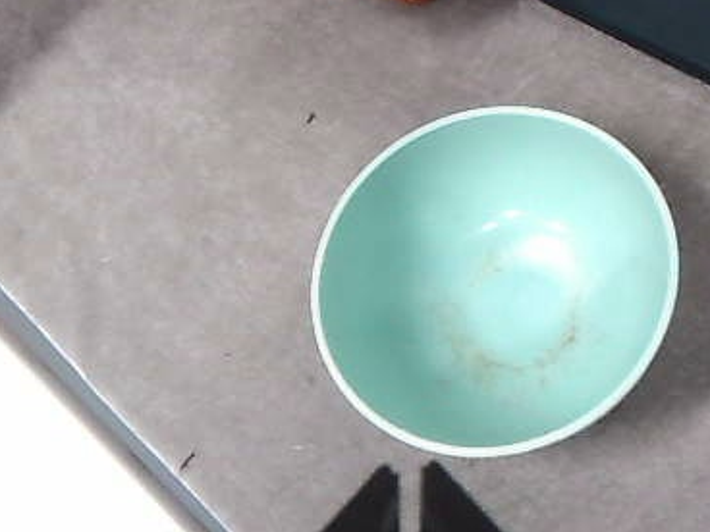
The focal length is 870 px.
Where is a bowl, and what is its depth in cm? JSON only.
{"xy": [494, 268], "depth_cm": 33.1}
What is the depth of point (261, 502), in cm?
33.5
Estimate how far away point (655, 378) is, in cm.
30.4
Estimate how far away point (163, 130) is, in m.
0.412
